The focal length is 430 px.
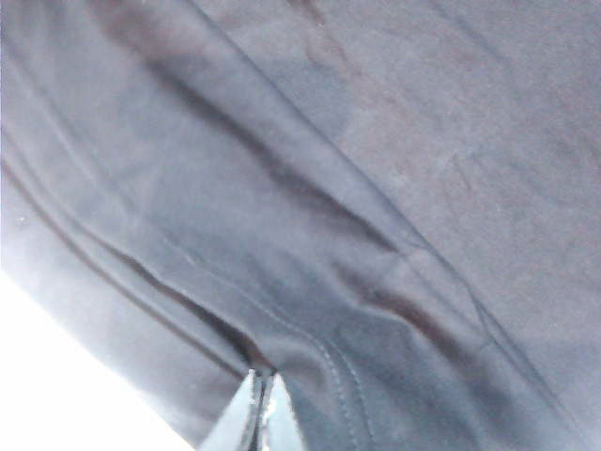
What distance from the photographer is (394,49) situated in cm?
16.6

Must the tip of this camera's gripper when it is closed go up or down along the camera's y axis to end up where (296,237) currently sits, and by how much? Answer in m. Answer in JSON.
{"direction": "up", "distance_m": 0.033}

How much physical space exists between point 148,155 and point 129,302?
5.3 centimetres

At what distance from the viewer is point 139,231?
0.15 meters

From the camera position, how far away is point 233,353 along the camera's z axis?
146 mm

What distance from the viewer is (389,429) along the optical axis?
5.46 inches

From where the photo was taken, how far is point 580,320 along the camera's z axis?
145mm

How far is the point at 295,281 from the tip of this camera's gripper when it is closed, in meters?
0.05

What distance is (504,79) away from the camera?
6.35 inches

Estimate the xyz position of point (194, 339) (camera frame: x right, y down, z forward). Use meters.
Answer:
(-0.038, 0.040, 0.148)

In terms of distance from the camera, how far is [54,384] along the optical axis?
0.482ft

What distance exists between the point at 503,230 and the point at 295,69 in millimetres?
98

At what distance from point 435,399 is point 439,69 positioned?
119 mm

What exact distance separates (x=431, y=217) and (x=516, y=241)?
30mm

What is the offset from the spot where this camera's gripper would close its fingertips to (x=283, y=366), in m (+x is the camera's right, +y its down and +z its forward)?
(0.001, 0.010, 0.046)

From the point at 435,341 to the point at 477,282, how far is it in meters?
0.03

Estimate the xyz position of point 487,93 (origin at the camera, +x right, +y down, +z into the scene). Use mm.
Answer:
(68, -49, 161)

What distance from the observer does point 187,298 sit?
14.9 cm

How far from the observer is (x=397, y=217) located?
0.15m

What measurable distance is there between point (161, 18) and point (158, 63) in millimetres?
19

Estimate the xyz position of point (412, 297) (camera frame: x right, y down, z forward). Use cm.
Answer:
(3.6, 2.5, 14.3)

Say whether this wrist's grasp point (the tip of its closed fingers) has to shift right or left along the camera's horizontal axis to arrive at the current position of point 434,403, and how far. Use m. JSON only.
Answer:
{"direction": "right", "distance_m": 0.051}
